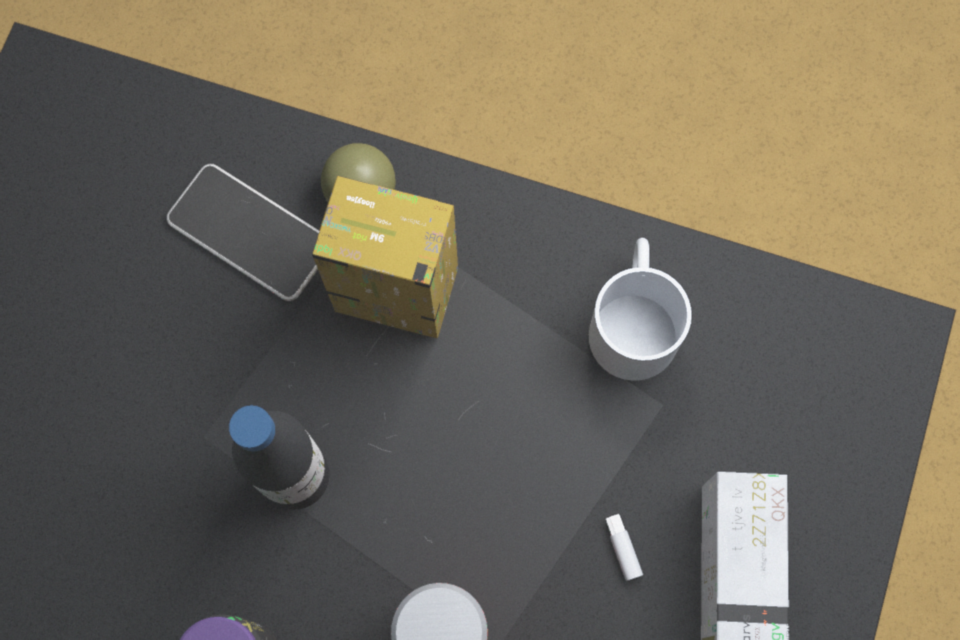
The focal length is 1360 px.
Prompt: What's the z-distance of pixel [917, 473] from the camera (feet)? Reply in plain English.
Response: 7.0 feet from the camera.

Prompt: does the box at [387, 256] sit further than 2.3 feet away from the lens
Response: yes

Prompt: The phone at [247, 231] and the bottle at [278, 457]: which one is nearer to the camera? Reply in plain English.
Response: the bottle

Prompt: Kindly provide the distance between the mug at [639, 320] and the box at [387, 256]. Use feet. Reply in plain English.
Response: 0.9 feet

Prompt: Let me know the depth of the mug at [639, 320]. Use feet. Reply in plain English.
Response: Approximately 4.0 feet.

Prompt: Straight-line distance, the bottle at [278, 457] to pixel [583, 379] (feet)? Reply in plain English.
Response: Roughly 1.0 feet in a straight line.

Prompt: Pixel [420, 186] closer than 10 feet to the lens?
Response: yes

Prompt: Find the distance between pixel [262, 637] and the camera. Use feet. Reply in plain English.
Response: It's about 3.5 feet away.

